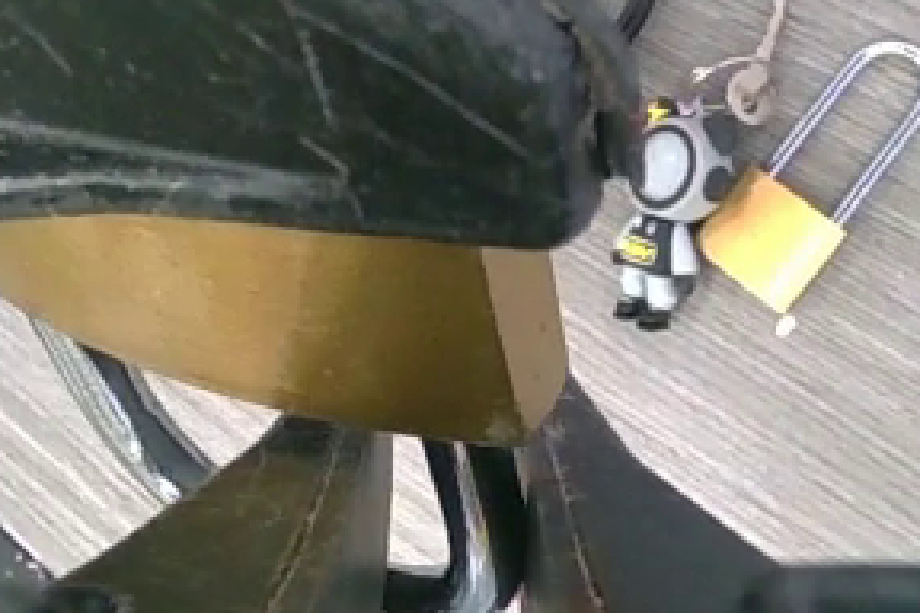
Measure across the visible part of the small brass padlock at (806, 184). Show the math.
True size ~ 7.3 cm
Edge pixels: (743, 285), (897, 42)
Size in pixels = sqrt((897 - 743)**2 + (285 - 42)**2) = 288 px
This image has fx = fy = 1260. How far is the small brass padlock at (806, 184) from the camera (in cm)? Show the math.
Distance = focal length * true size / size in pixels = 1260 * 7.3 / 288 = 31.9 cm
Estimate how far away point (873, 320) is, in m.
0.31
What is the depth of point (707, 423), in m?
0.32
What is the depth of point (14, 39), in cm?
6.6
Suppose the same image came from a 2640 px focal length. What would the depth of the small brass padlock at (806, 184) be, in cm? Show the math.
Distance = focal length * true size / size in pixels = 2640 * 7.3 / 288 = 66.9 cm
